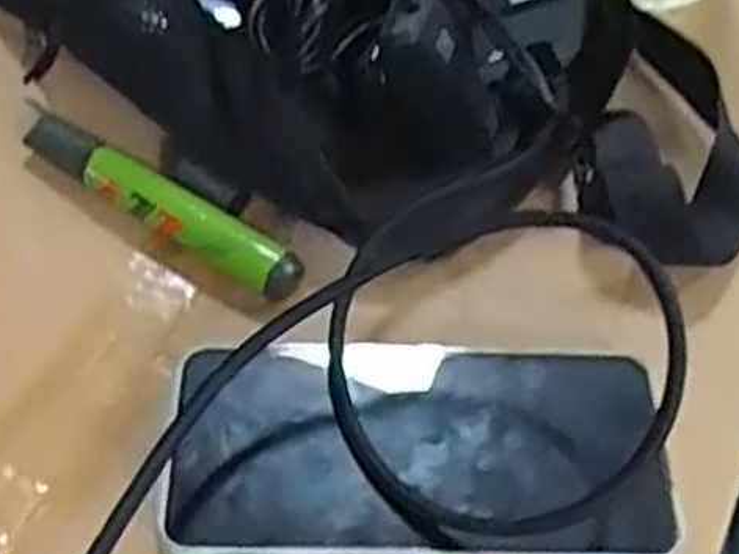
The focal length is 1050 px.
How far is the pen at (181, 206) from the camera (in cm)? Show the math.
Opposite edges: (30, 128), (297, 286)
Actual span parallel to the image plane: about 12.3 cm
Span in the image = sqrt((297 - 30)^2 + (286 - 128)^2) = 310 px
Distance = focal length * actual span / span in the image = 1050 * 12.3 / 310 = 41.7 cm
